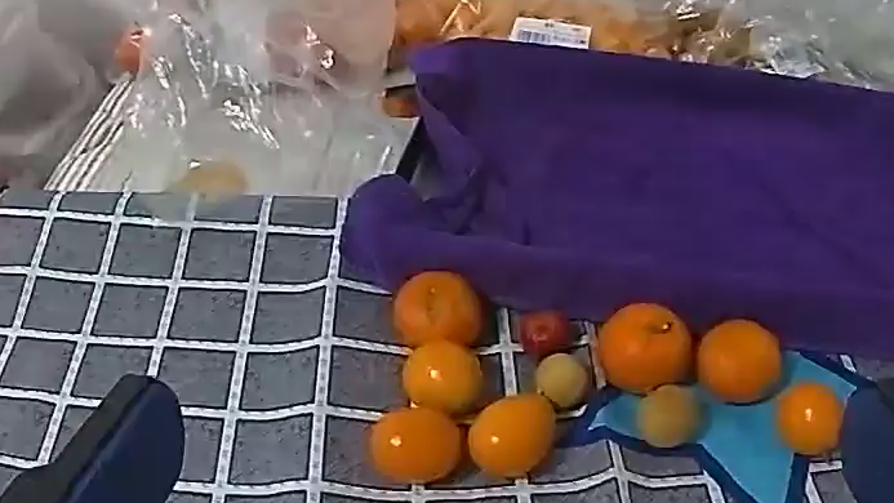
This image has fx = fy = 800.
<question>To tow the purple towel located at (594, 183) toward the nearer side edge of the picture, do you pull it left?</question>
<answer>no</answer>
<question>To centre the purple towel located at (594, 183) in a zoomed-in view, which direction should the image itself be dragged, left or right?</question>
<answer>left</answer>
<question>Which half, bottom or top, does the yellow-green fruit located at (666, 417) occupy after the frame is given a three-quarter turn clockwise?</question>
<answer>top</answer>
